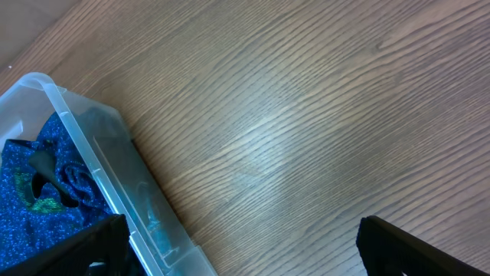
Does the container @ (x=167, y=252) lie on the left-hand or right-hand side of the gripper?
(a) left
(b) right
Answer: (a)
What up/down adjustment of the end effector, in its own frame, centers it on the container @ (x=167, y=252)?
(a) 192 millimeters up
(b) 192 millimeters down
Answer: (b)
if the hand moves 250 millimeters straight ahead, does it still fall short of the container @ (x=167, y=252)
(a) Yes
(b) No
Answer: (b)
